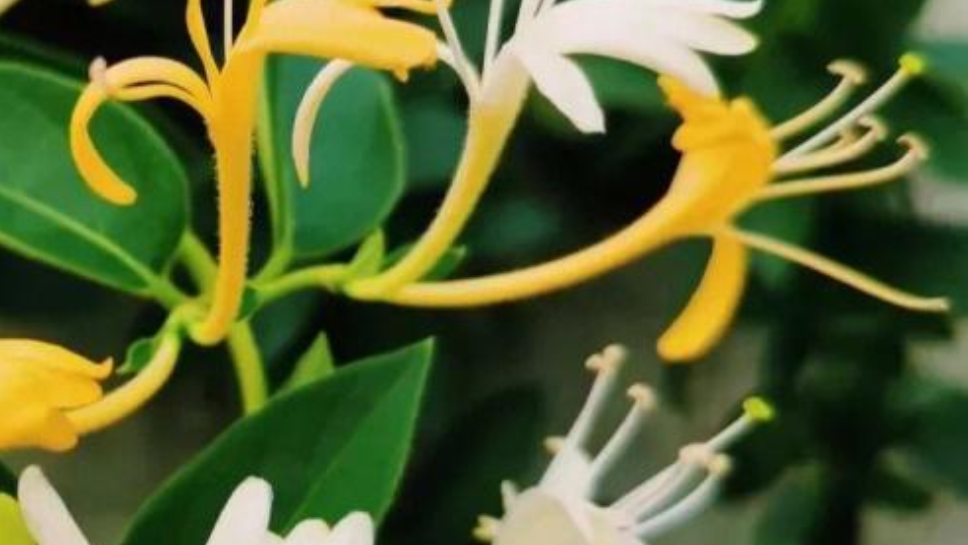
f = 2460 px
Q1. The yellow honeysuckle flower @ (x=719, y=205) is how far from the camera? Tell me briefly.
A1. Around 21.6 centimetres.

Q2. The light green leaf @ (x=16, y=164) and the yellow honeysuckle flower @ (x=719, y=205): distance? Tell me briefly.
A2. Straight line: 7.0 centimetres.

Q3. Farther one, pixel (x=172, y=520) or pixel (x=347, y=18)? Answer in a sentence.
A3. The more distant is pixel (x=172, y=520).

Q4. Under 50 centimetres from the camera, the light green leaf @ (x=16, y=164)?
A4. yes

Q5. If I'm looking through this camera, how far away is pixel (x=388, y=398)? Answer in a sentence.
A5. It's roughly 23.0 centimetres from the lens.

Q6. So how far away from us is pixel (x=319, y=455) in this picture? Tell me briefly.
A6. Maybe 22.6 centimetres.

